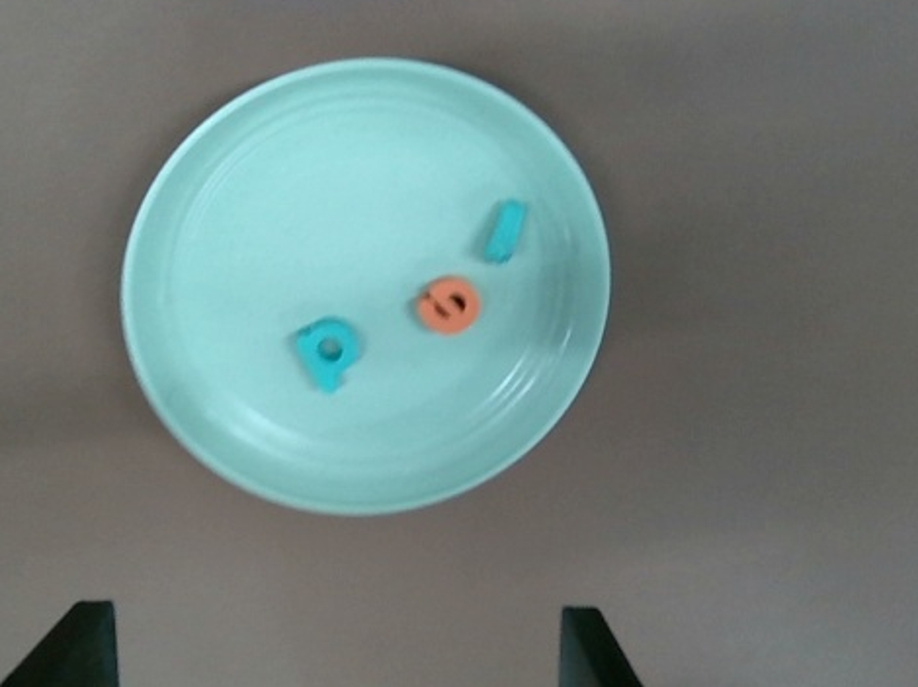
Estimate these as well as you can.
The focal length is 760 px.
**does the gripper need to shift right to line up with the green plate seen at <276, 209>
Answer in JSON.**
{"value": false}

**For alignment with the green plate seen at <276, 209>, how much vertical motion in the tool frame does the gripper need in mm? Answer in JSON. Use signs: + is down.**
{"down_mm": -99}

**In the approach direction, what's the distance between the fingertips and the green plate seen at <276, 209> in mm? Answer in JSON.**
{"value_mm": 156}

